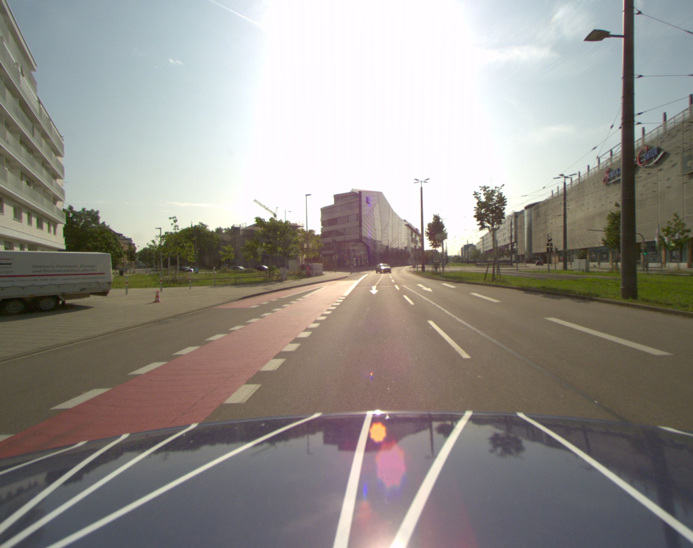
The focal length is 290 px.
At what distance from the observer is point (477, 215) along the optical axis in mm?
17573

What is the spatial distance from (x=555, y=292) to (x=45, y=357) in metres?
15.8

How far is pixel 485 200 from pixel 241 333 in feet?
51.2

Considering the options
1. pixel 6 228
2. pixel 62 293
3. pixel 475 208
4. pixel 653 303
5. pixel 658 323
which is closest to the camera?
pixel 658 323

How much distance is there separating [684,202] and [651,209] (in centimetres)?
774

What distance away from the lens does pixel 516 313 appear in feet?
27.6

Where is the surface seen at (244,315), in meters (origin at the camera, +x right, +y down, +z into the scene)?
(-3.52, 1.44, 10.73)

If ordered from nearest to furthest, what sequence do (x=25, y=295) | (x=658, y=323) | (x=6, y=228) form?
(x=658, y=323) < (x=25, y=295) < (x=6, y=228)

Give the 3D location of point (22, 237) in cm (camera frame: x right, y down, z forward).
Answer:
(-2641, -307, 2641)

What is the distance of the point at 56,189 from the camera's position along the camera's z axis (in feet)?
114

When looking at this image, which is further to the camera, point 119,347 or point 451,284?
point 451,284

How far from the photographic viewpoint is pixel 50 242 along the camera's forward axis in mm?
34659

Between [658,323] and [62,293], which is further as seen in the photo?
[62,293]

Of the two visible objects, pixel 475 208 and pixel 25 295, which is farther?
pixel 475 208

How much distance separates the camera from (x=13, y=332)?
28.1 feet

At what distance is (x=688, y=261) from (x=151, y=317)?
6417cm

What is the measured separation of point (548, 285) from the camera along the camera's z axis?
15.6 meters

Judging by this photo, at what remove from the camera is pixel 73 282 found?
11.4 metres

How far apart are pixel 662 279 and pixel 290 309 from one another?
24045 millimetres

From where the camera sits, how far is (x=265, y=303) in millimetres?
13659

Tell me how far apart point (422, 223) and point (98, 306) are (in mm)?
33082

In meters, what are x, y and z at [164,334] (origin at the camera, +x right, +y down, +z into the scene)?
(-4.76, 1.59, 8.27)

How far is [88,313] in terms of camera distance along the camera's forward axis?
1129 cm
